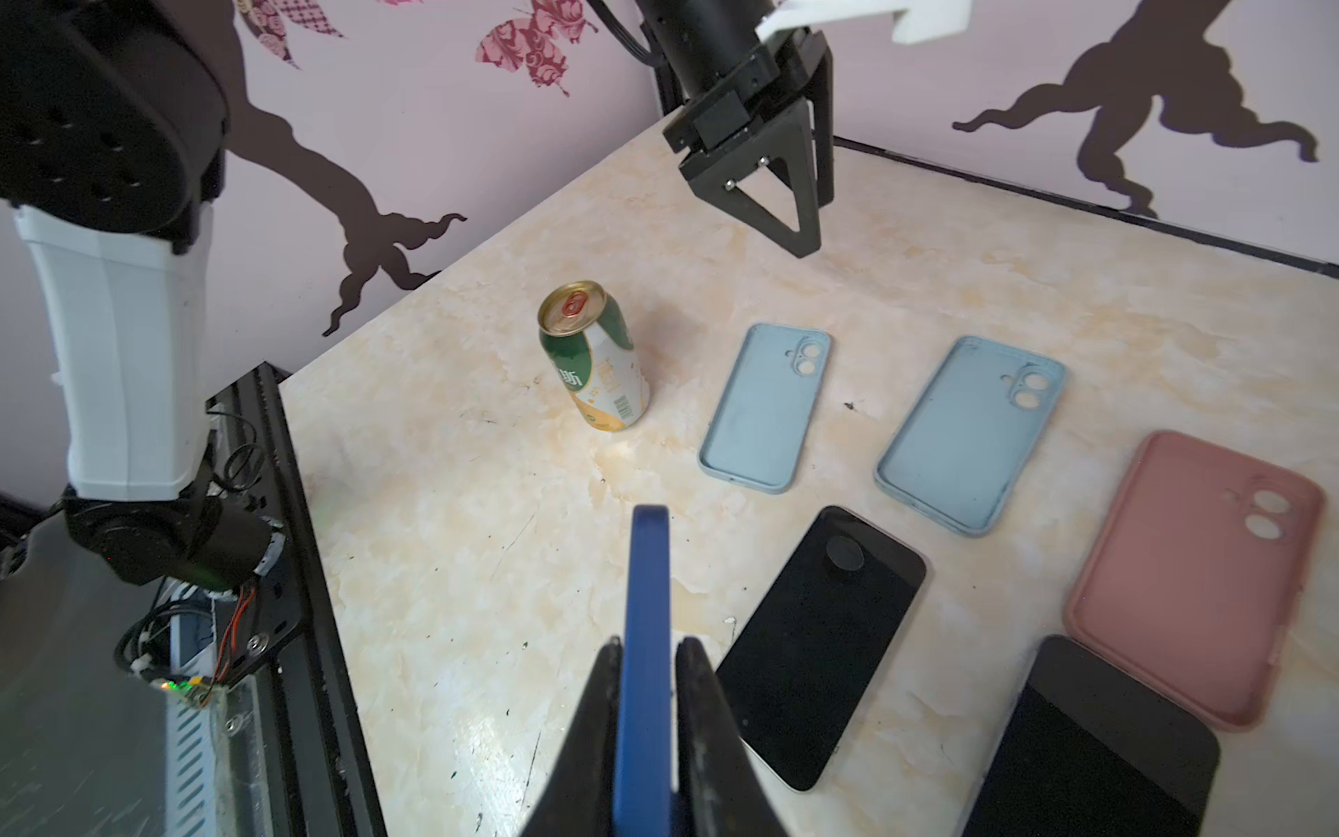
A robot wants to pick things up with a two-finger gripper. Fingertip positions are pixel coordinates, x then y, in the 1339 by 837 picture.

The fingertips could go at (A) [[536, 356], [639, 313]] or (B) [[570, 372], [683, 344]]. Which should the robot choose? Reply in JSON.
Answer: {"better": "A", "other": "finger_hits_object"}

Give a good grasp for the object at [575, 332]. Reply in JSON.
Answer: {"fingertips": [[538, 365], [637, 315]]}

